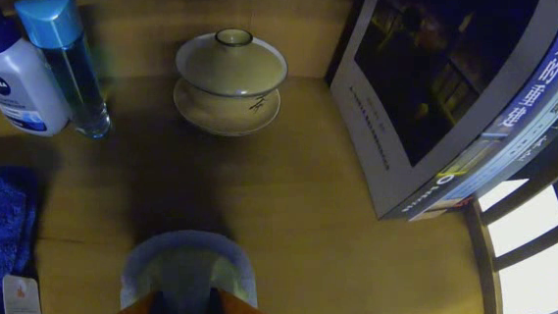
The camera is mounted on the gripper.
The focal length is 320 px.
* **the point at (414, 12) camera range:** 19.2 centimetres
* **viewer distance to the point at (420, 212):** 24.5 centimetres
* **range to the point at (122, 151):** 23.4 centimetres
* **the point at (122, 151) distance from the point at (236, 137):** 9.6 centimetres
